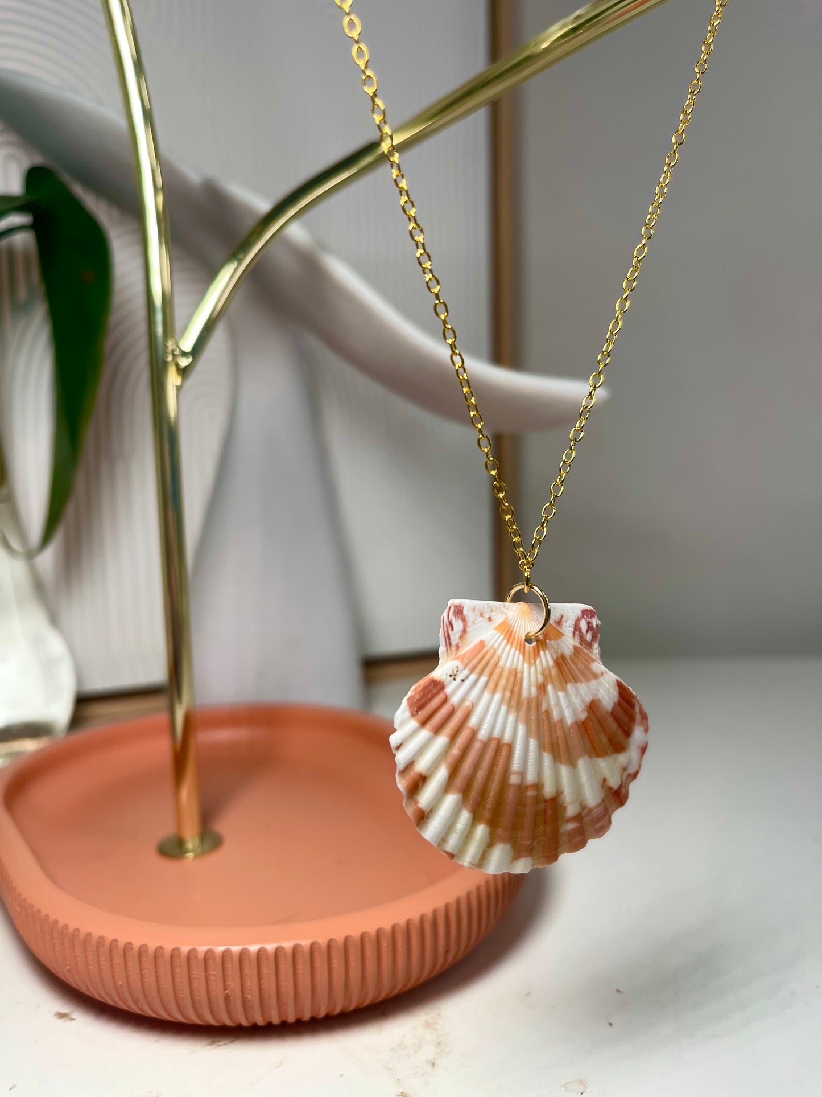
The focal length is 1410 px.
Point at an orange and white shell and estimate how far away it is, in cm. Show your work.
Position in the image: (516, 737)
Edges: (488, 871), (540, 605)
Apparent span = √((540 − 488)² + (871 − 605)²) = 271 px
True span ≈ 3.9 cm
Depth = focal length × true span ÷ apparent span = 1410 × 3.9 ÷ 271 = 20.3 cm
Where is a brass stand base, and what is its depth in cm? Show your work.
Position in the image: (190, 845)
Edges: (157, 848), (222, 841)
Apparent span = √((222 − 157)² + (848 − 841)²) = 65 px
True span ≈ 1.2 cm
Depth = focal length × true span ÷ apparent span = 1410 × 1.2 ÷ 65 = 26.0 cm
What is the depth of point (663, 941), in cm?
23.8
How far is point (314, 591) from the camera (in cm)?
34.5
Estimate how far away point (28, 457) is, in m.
0.34
